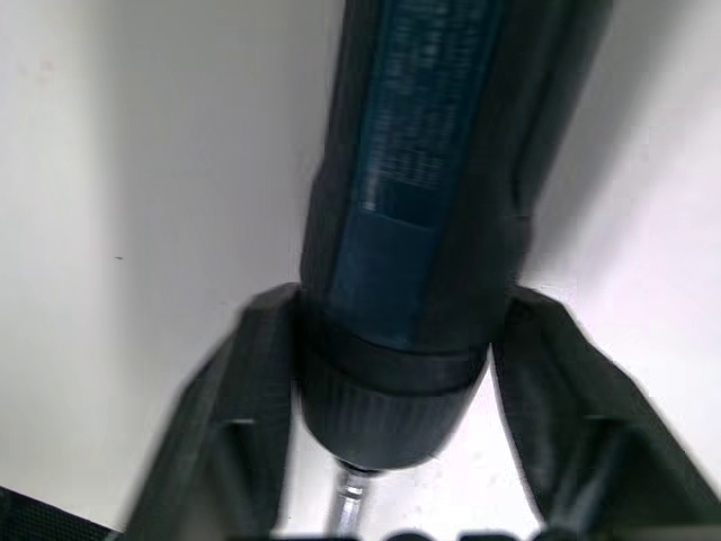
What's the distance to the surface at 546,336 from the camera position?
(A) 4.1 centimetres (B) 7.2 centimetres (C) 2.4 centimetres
B

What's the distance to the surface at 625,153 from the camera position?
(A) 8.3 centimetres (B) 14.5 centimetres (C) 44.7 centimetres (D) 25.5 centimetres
A

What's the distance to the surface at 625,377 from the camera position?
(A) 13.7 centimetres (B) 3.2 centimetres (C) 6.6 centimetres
C

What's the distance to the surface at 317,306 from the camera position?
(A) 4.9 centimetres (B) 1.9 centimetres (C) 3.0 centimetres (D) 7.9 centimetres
D

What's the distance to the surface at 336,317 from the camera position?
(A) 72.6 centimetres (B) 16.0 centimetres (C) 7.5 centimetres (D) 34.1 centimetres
C

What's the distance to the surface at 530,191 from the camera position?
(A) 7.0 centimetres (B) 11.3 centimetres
A

